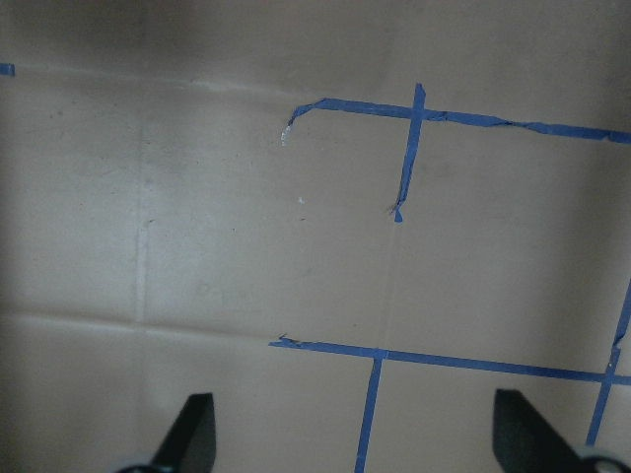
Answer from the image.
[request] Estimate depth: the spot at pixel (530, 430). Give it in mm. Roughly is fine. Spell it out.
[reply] One hundred twenty millimetres.
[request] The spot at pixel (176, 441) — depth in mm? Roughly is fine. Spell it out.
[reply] One hundred sixteen millimetres.
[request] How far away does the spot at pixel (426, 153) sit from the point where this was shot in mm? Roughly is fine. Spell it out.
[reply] Four hundred twenty-eight millimetres.
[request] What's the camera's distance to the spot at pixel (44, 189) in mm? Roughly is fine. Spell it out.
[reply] Four hundred forty-three millimetres.
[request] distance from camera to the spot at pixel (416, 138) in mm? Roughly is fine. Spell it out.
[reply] Four hundred twenty-five millimetres.
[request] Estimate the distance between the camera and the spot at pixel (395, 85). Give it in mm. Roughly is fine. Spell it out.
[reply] Four hundred fifteen millimetres.
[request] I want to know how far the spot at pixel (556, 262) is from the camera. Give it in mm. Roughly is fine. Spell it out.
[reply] Four hundred forty-eight millimetres.
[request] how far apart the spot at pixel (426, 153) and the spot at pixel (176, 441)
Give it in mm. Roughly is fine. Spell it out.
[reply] Three hundred sixty-five millimetres.
